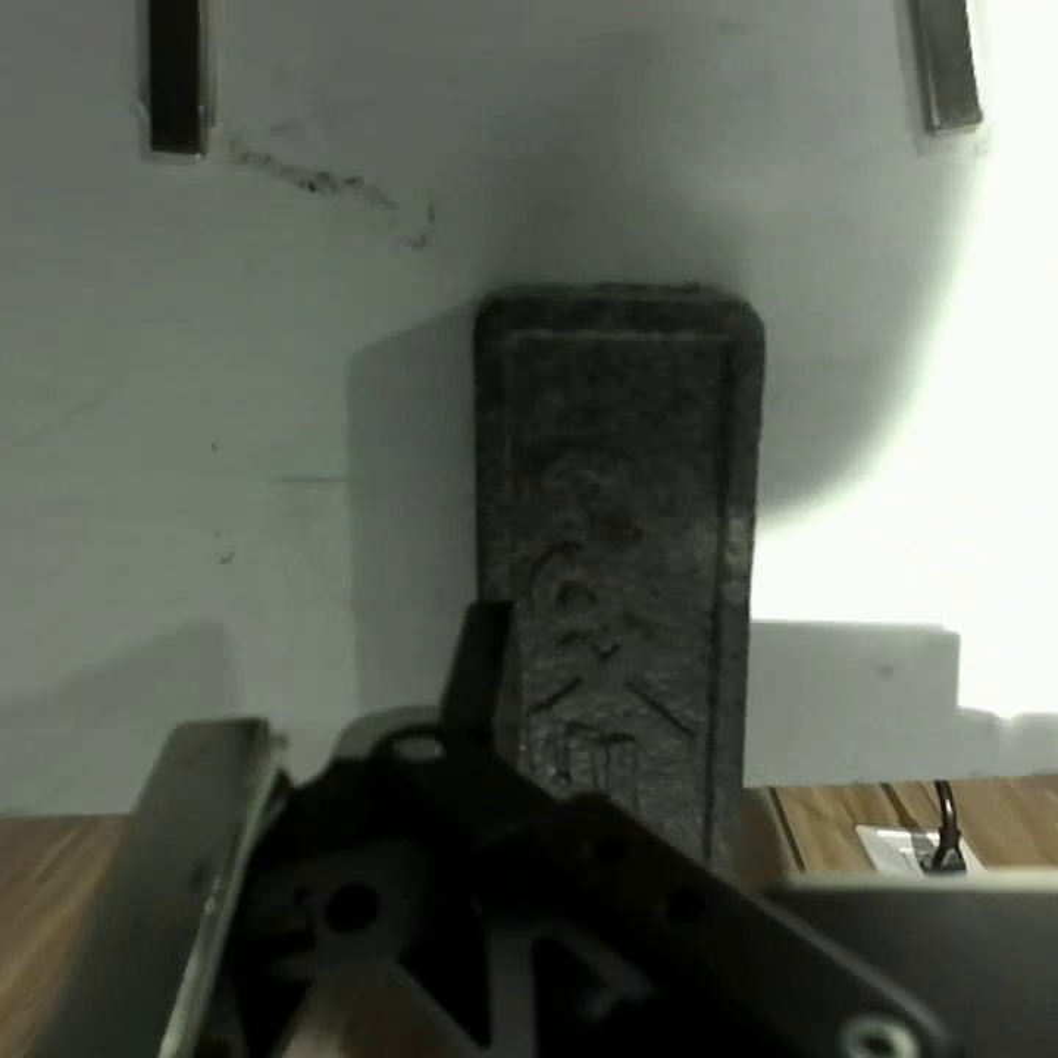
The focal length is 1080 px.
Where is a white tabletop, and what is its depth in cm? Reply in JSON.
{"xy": [109, 351], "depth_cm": 20.9}
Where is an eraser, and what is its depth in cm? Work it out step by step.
Location: (620, 443)
Edges: (478, 577), (751, 577)
Apparent size = 751 - 478 = 273 px
Real size: about 4.8 cm
Depth = focal length * real size / apparent size = 1080 * 4.8 / 273 = 19.0 cm
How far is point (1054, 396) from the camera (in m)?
0.209
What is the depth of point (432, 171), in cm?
20.1
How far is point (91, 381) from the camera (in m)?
0.210
